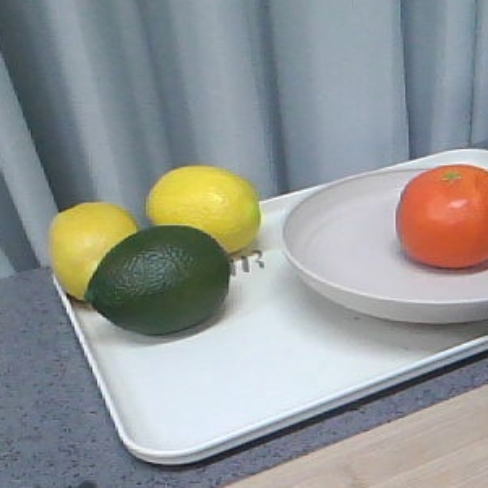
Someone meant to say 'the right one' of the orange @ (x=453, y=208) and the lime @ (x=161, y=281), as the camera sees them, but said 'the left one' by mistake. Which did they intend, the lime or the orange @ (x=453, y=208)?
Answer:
The orange
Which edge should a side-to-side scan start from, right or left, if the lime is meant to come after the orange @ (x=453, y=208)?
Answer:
Right
